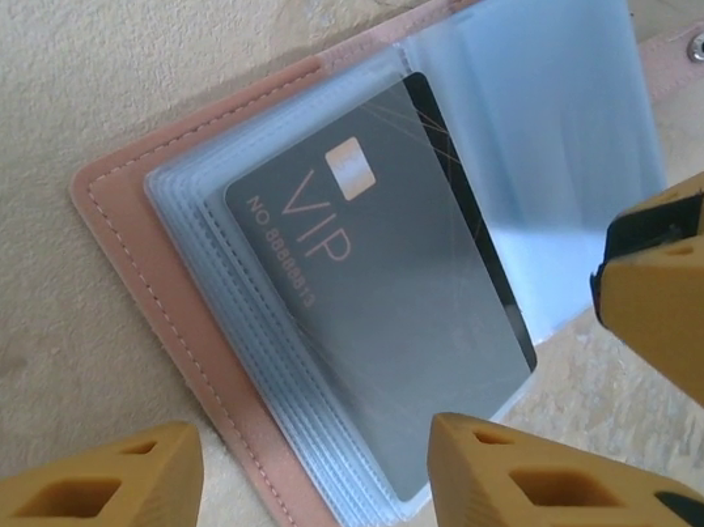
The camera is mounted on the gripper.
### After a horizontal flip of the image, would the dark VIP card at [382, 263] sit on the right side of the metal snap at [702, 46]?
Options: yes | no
yes

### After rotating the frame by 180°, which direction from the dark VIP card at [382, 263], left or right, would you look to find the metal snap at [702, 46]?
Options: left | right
left

